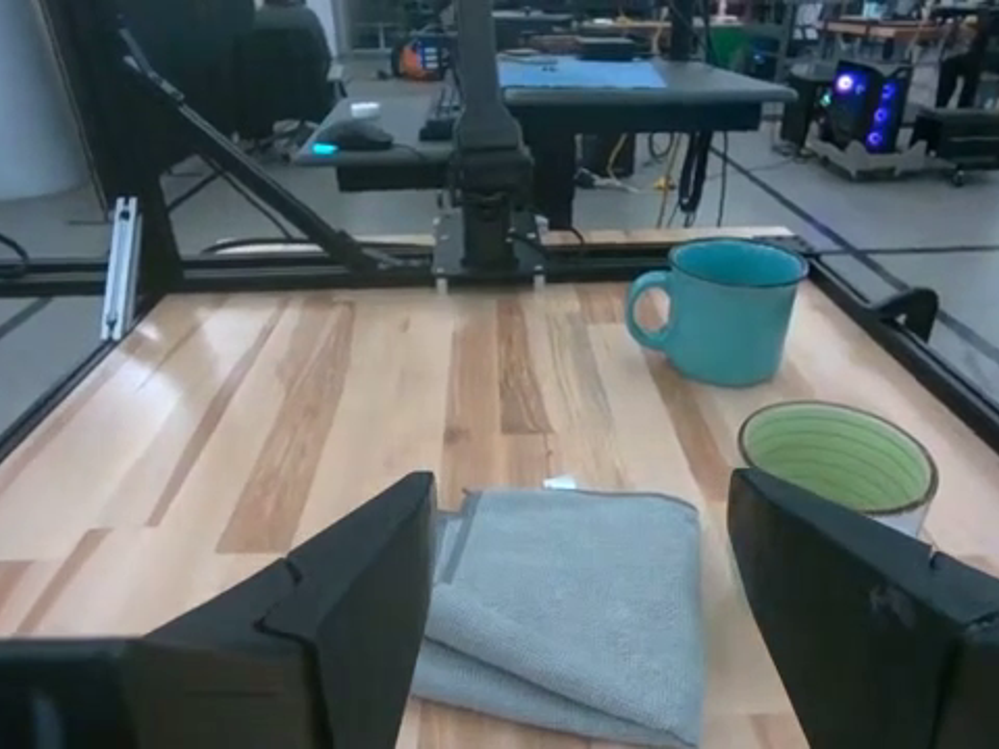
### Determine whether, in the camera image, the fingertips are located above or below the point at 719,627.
above

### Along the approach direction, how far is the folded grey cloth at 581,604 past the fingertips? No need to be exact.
roughly 8 inches

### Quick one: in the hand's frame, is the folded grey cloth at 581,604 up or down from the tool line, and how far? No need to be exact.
7 inches down

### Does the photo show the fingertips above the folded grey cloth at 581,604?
yes

